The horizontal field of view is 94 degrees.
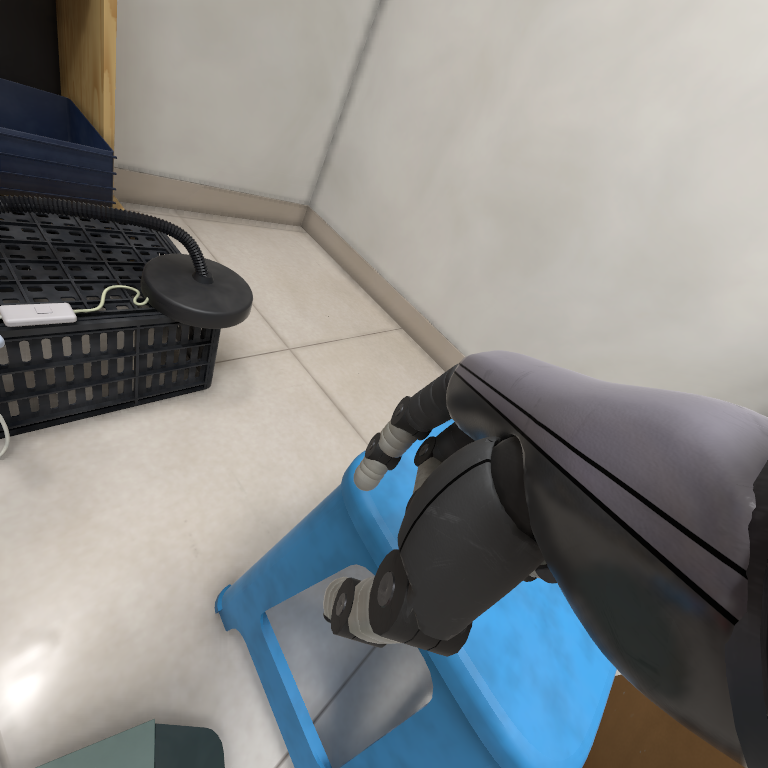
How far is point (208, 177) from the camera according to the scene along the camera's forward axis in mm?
1105

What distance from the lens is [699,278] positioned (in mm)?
767

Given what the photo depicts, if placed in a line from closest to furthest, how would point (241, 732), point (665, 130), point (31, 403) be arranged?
point (241, 732)
point (31, 403)
point (665, 130)

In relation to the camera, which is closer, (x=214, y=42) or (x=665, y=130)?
(x=665, y=130)

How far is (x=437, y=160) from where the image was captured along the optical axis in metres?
1.063

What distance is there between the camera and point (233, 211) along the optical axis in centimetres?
123.1

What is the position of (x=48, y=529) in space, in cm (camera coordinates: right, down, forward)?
(-42.0, 18.2, 44.4)

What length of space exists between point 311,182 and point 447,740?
154.6 centimetres

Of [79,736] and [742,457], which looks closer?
[742,457]

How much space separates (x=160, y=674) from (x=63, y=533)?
0.694 feet

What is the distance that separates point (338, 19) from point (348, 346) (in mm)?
946

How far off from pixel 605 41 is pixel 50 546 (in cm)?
134.5

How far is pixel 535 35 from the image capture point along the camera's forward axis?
0.848m

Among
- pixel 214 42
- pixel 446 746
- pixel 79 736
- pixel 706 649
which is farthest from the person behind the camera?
pixel 214 42

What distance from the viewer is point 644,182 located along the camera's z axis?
78.7 cm

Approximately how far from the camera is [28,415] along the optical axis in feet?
1.626

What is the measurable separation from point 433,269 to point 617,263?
50.7cm

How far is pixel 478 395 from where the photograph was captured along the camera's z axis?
9.9cm

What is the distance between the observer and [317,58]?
106.3 cm

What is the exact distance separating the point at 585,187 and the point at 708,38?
0.961 feet

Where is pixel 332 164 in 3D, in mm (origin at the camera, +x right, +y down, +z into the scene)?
(-190, -811, 1309)

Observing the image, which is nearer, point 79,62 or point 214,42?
point 79,62

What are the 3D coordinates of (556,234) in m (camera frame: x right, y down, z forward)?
(0.445, -0.386, 0.915)
